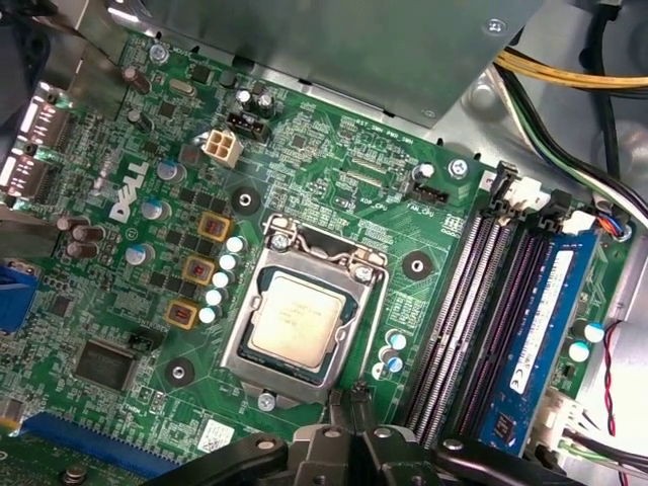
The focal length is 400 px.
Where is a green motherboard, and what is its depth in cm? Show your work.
Location: (331, 169)
Edge pixels: (155, 453), (292, 91)
Size in pixels = sqrt((292 - 155)^2 + (453 - 91)^2) = 387 px
True size: about 15.9 cm
Depth = focal length * true size / size in pixels = 400 * 15.9 / 387 = 16.4 cm
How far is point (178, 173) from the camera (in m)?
0.164
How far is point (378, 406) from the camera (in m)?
0.163
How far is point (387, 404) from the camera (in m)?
0.163
